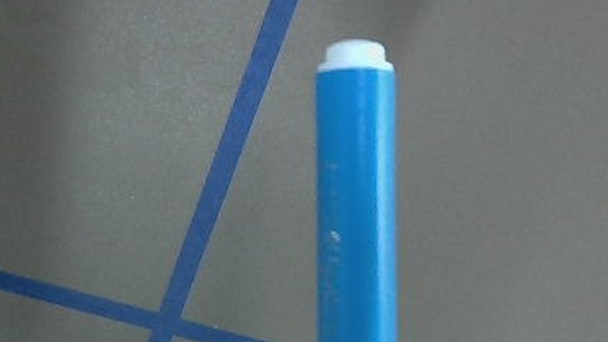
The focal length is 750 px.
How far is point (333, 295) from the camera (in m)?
0.126
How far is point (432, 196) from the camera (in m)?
0.323
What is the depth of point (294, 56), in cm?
29.6
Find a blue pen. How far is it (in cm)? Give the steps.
Location: (357, 77)
Edge pixels: (317, 277), (394, 276)
Apparent span = √((394 − 317)² + (277 − 276)²) = 77 px
True span ≈ 1.3 cm
Depth = focal length × true span ÷ apparent span = 750 × 1.3 ÷ 77 = 12.7 cm
